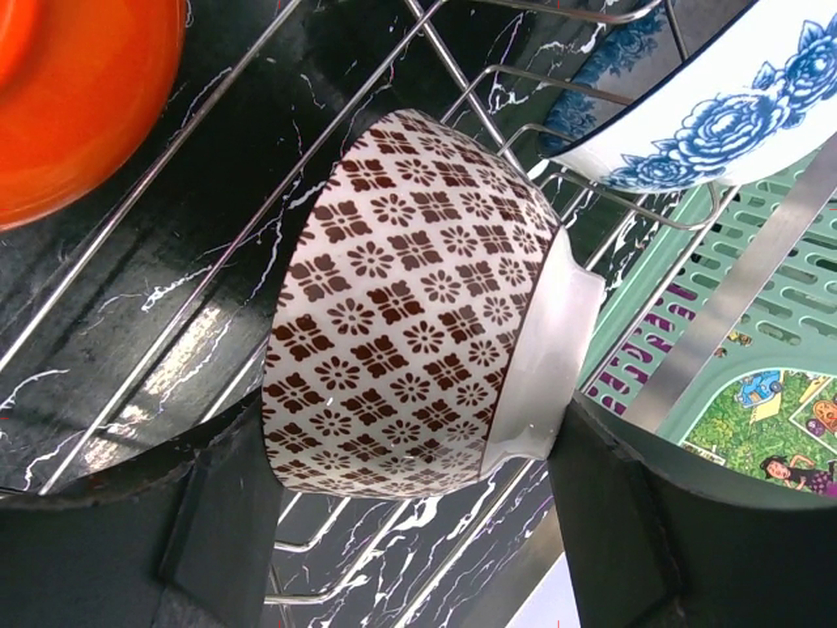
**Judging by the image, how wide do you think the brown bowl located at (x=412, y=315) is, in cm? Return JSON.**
{"estimate_cm": 6.9}

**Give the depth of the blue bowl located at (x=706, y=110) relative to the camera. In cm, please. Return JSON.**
{"estimate_cm": 12.4}

